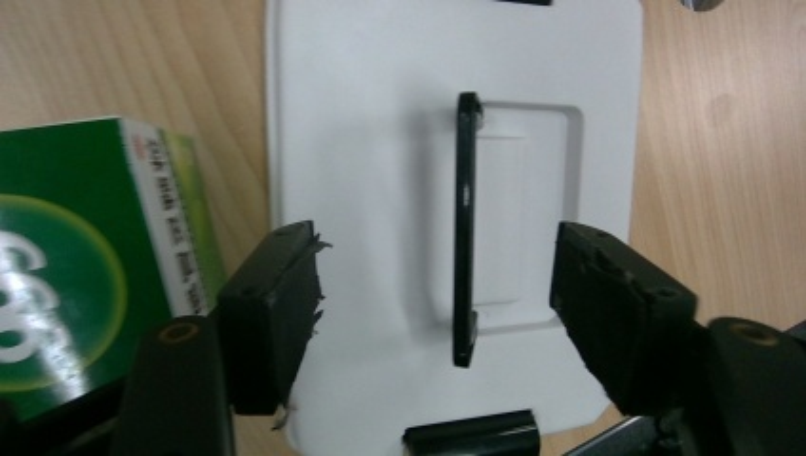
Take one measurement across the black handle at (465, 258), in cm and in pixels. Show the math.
Actual size ≈ 10.1 cm
Edges: (464, 365), (469, 94)
Apparent size = sqrt((469 - 464)^2 + (365 - 94)^2) = 271 px
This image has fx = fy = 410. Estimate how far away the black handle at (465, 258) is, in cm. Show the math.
Distance = focal length * actual size / apparent size = 410 * 10.1 / 271 = 15.3 cm
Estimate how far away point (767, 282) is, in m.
0.277
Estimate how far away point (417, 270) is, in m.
0.187
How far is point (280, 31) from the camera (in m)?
0.162
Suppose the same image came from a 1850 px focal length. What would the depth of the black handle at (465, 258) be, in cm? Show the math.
Distance = focal length * actual size / apparent size = 1850 * 10.1 / 271 = 68.9 cm
